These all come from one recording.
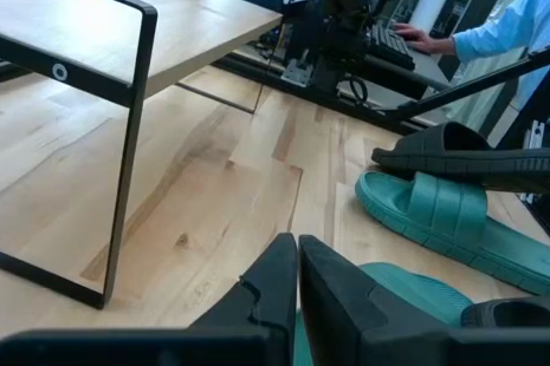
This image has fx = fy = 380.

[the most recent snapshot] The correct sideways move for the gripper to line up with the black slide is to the right.
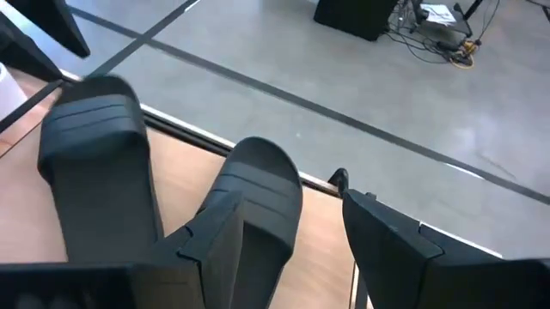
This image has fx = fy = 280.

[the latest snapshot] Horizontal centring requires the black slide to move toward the right.
